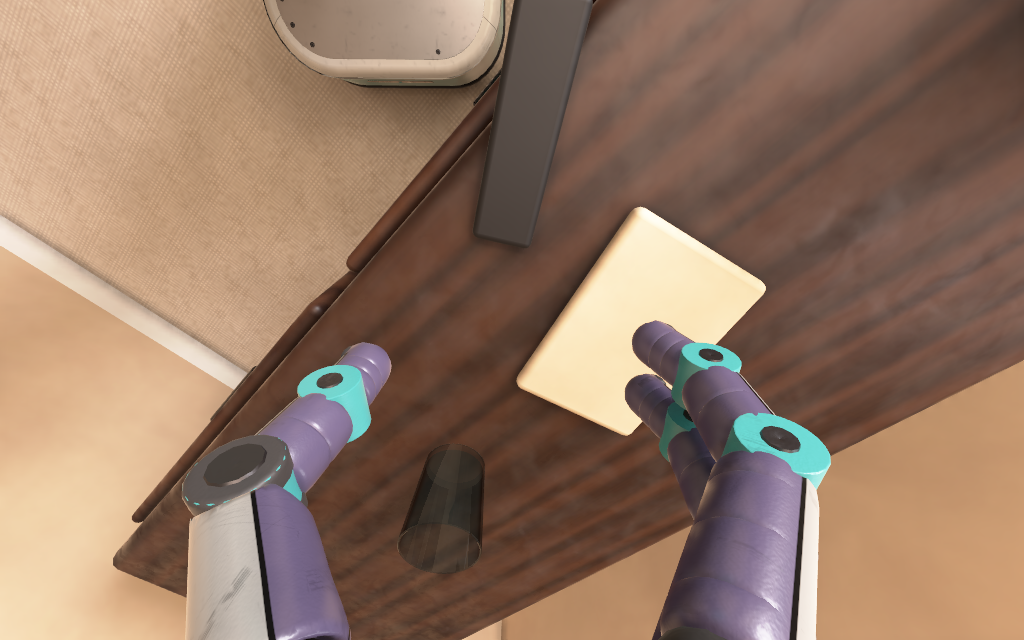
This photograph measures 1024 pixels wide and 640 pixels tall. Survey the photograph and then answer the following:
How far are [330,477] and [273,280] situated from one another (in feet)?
3.14

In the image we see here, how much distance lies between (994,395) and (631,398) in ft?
4.42

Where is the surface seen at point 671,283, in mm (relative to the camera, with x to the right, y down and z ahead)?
(134, -31, 310)

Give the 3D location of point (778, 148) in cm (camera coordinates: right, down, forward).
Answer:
(20.1, -12.9, 27.8)

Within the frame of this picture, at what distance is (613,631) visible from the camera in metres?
1.14

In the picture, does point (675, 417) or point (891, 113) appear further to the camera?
point (891, 113)

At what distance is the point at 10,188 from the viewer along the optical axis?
3.476 ft

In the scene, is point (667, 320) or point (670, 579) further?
point (670, 579)

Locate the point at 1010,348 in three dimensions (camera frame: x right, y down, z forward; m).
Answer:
(0.477, 0.027, 0.353)

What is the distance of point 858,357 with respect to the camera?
36.1cm

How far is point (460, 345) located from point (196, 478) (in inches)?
11.59

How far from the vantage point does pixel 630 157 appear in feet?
0.93

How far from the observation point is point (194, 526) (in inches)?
2.47

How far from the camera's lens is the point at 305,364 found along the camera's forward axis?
1.233 feet

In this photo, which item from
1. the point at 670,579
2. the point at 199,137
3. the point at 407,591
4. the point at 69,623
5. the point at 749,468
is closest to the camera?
the point at 749,468

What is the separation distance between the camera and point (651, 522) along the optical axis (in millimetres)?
480

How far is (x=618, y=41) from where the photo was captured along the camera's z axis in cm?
25.0

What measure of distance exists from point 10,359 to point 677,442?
5.004 ft

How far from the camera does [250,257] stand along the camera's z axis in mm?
1142

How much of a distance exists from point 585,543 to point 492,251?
424 mm

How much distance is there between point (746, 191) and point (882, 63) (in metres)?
0.11

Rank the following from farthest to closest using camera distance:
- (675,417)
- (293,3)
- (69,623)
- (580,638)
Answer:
(580,638)
(69,623)
(293,3)
(675,417)

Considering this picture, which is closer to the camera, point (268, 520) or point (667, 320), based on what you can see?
point (268, 520)
